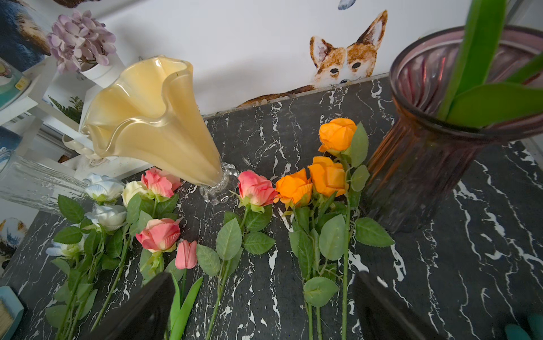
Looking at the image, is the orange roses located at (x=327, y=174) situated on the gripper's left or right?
The answer is right.
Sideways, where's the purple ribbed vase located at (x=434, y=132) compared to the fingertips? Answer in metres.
Something like 0.109 metres to the right.
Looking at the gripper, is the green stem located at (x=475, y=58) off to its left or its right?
Right, I think.
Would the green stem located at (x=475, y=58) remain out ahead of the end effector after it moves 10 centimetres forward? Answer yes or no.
No
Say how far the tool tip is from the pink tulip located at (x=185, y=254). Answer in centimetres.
My estimate: 28.5 centimetres.
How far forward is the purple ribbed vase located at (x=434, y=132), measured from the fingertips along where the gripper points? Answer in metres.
About 0.058 metres, forward only.
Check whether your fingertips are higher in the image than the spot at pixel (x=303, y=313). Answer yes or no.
Yes.
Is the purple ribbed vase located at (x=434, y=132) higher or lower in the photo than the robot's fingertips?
In the photo, the purple ribbed vase located at (x=434, y=132) appears higher than the robot's fingertips.
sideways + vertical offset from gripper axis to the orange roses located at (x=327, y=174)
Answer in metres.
It's 0.098 metres to the right and 0.049 metres down.
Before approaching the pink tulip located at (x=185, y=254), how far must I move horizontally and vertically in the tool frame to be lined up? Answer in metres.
Aligning the claw with the pink tulip located at (x=185, y=254) in the end effector's frame takes 0.137 metres to the left and 0.179 metres down.
